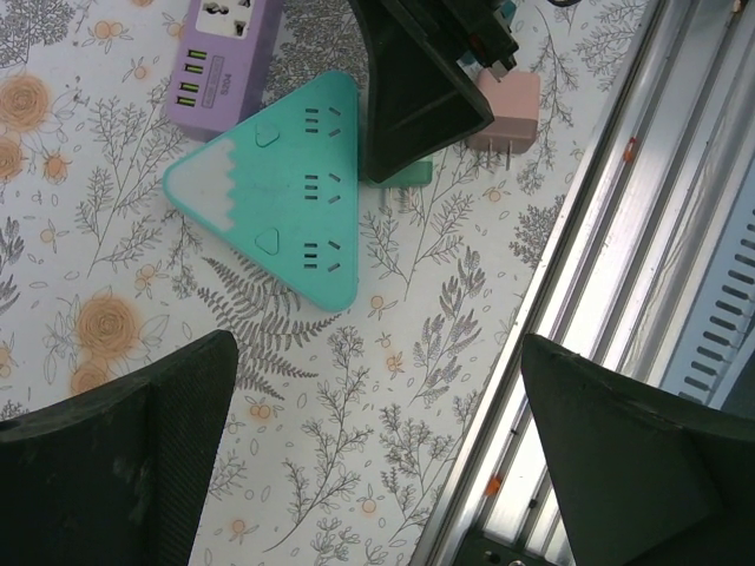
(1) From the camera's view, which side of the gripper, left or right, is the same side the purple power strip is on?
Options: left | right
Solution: left
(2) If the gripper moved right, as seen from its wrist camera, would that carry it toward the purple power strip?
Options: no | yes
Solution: no
